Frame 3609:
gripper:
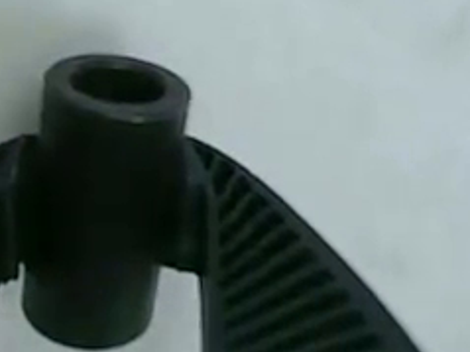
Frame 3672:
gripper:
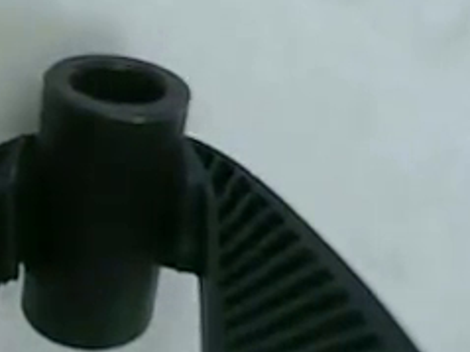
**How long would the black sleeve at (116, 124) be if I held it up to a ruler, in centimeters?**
That's around 4.1 cm.

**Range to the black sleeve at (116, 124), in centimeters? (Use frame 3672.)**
Estimated at 10.9 cm.

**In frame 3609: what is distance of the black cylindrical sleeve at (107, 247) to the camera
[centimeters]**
I'd say 11.5 cm.

